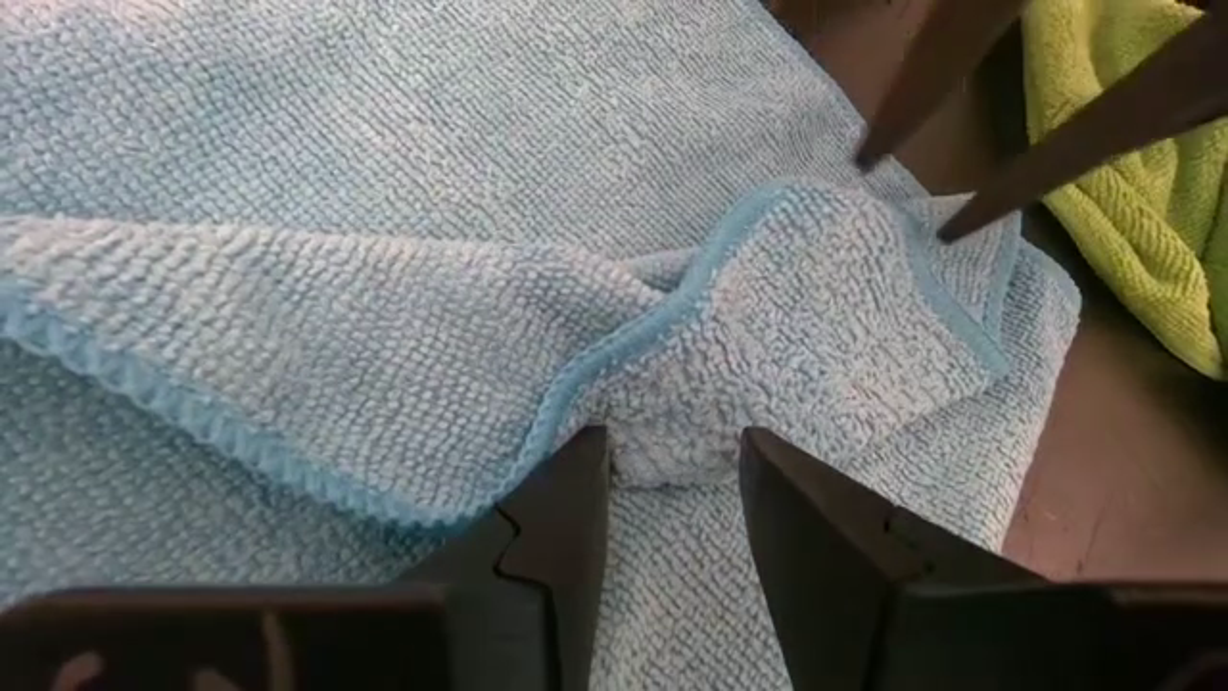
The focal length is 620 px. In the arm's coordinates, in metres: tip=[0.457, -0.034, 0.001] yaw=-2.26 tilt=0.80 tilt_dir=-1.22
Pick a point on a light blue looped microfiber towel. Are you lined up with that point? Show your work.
Light blue looped microfiber towel: at (384, 288)
Going straight down, the gripper lands at: (676, 459)
Offset right in the image ≈ -0.050 m
Offset up in the image ≈ 0.023 m
Image right, in the arm's axes = (cos(yaw), sin(yaw)) = (cos(-2.26), sin(-2.26)) = (-0.636, -0.772)
Image up, in the arm's axes = (-sin(yaw), cos(yaw)) = (0.772, -0.636)
Move = offset right · image right + offset up · image up = -0.050 · (-0.636, -0.772) + 0.023 · (0.772, -0.636) = (0.050, 0.024) m
Target = tip + move = (0.457, -0.034) + (0.050, 0.024) = (0.507, -0.010) m
Length of the move = √(0.050² + 0.024²) = 0.055 m
Lined up (within 0.02 m)? 0.055 ≥ 0.02, so no
